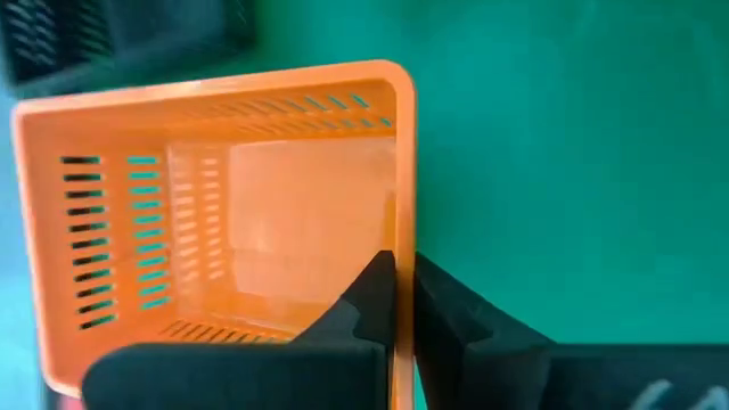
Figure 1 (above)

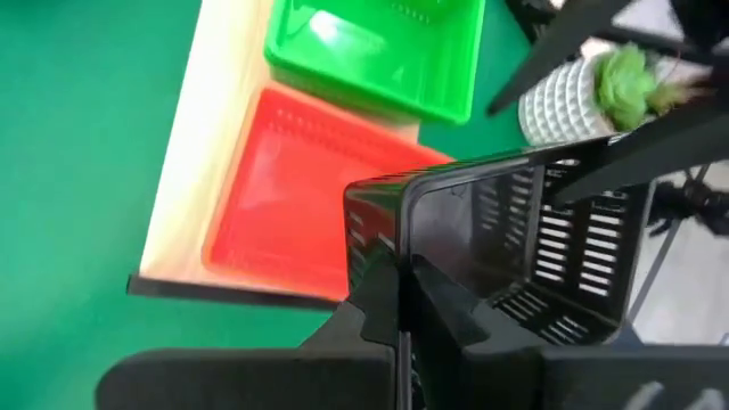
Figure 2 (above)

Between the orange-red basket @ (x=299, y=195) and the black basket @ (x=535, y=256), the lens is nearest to the black basket.
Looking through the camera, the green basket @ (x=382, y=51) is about 0.319 m away.
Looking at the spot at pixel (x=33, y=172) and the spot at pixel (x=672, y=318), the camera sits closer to the spot at pixel (x=33, y=172).
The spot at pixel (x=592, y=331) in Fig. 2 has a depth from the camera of 0.171 m.
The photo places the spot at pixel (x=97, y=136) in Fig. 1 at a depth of 0.151 m.
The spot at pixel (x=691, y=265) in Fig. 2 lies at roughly 2.126 m from the camera.
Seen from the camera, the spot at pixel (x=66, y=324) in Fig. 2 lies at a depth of 0.338 m.
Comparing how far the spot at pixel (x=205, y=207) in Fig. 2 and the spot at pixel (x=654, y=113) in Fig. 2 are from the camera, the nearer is the spot at pixel (x=205, y=207) in Fig. 2.
